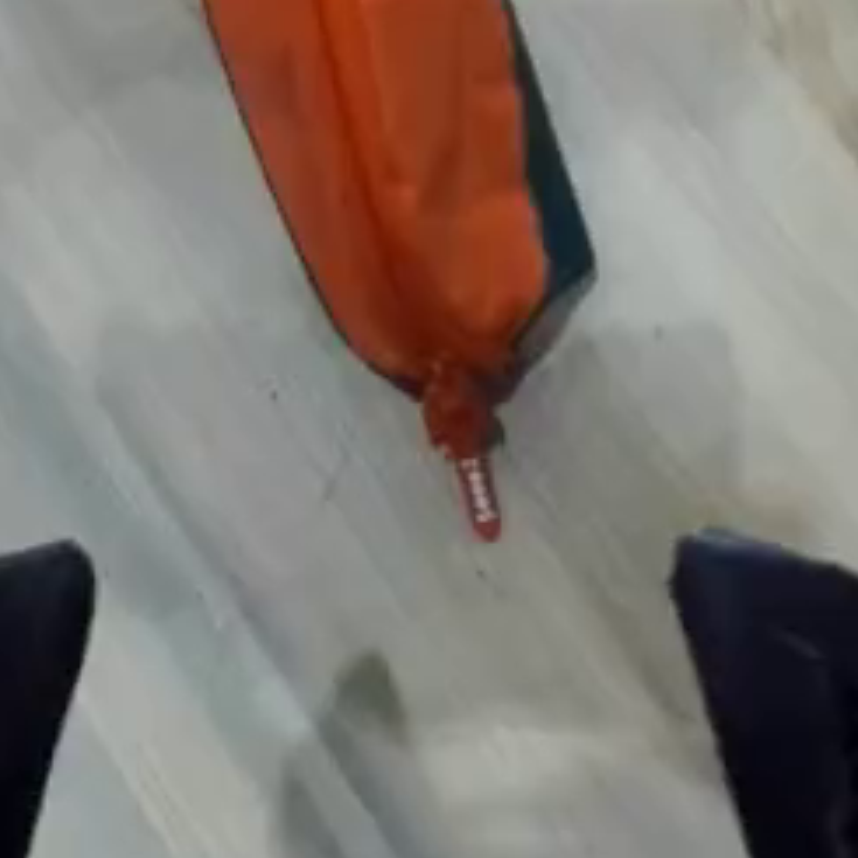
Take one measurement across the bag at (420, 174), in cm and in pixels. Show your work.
Real size ≈ 8.0 cm
Edges: (285, 223), (552, 127)
Apparent size = √((552 − 285)² + (223 − 127)²) = 284 px
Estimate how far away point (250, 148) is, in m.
0.398
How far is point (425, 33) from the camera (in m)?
0.318
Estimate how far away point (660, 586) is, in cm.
37.1
